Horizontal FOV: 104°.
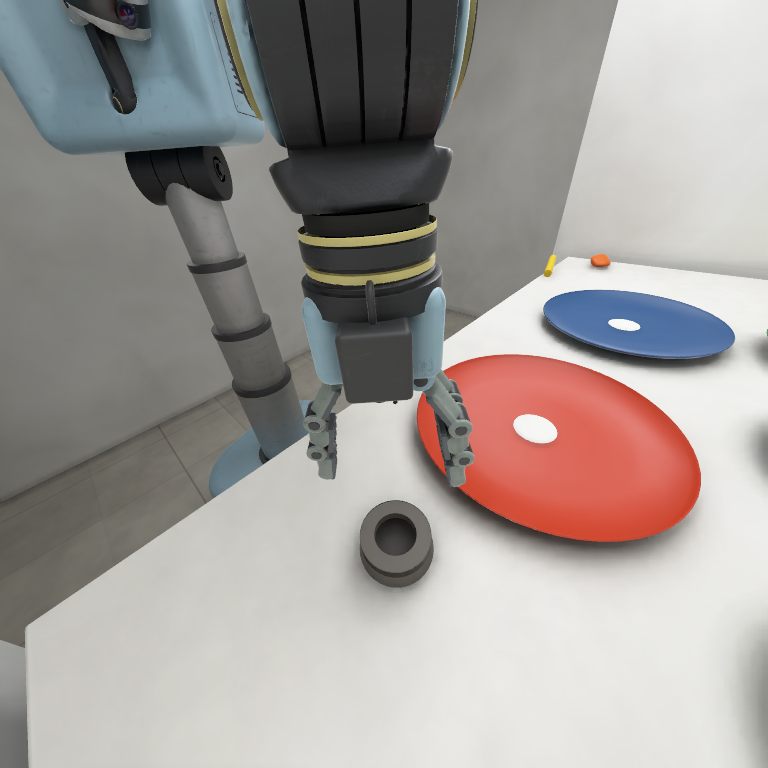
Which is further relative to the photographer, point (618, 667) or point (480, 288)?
point (480, 288)

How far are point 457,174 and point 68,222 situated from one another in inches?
79.33

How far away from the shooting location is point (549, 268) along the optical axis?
35.93 inches

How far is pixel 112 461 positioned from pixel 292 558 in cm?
161.0

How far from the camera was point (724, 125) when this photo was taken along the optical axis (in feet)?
2.48

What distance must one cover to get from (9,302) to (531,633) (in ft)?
5.73

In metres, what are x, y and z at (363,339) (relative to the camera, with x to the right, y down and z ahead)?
(-0.008, -0.018, 0.118)

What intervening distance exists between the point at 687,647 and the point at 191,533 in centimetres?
46.5

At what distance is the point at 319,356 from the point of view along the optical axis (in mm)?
147

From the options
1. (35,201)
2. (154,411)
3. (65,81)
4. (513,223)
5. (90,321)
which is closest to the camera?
(65,81)

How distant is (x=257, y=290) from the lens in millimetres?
1685

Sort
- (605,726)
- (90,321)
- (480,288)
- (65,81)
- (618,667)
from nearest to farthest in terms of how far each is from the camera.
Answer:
1. (605,726)
2. (618,667)
3. (65,81)
4. (90,321)
5. (480,288)

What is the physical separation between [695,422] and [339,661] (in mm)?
528

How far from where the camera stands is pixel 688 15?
0.72 m

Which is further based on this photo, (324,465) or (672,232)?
(672,232)

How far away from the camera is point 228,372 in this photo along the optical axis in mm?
1742

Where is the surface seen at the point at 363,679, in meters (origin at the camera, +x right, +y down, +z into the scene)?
(-0.016, 0.228, 0.229)

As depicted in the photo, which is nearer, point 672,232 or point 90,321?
point 672,232

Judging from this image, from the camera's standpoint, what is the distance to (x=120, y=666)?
245mm

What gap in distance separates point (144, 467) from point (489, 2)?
2783 mm

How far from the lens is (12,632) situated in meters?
0.88

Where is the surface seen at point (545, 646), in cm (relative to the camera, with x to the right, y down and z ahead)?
(12.9, 21.0, 23.8)

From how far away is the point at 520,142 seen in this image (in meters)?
1.65
